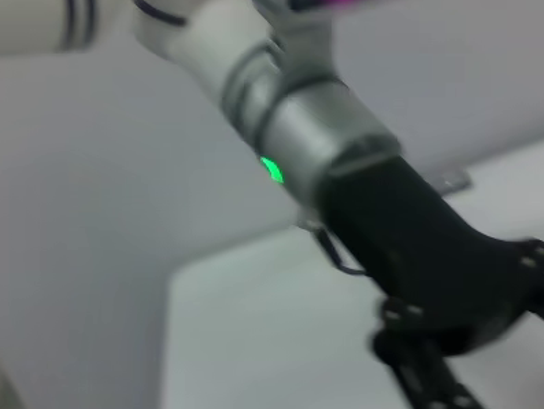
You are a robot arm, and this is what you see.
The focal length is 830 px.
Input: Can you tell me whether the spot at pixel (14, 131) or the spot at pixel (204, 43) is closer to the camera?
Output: spot at pixel (204, 43)
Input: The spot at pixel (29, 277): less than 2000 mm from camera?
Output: yes
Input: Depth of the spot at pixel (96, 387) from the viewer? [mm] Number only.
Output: 871
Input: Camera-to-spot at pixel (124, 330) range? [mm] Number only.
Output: 843
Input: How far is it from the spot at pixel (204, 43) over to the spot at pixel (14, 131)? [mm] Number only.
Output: 358
